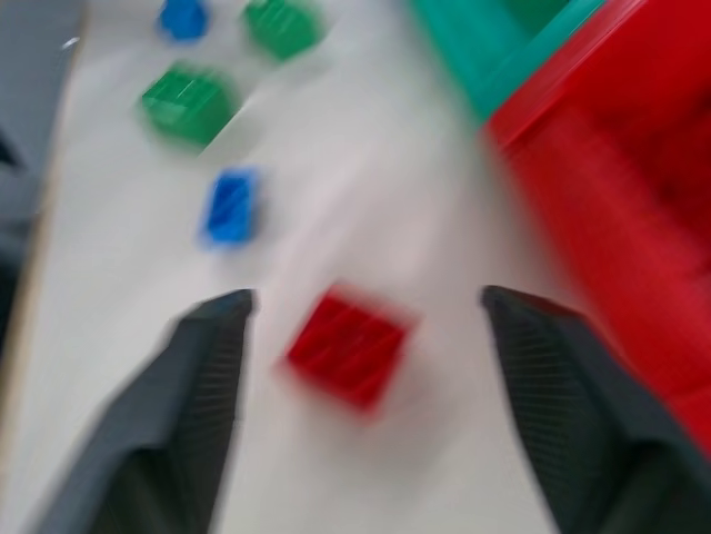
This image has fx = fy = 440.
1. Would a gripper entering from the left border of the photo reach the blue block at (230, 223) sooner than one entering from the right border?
Yes
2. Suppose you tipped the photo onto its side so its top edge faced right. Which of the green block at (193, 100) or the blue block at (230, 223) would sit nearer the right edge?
The green block
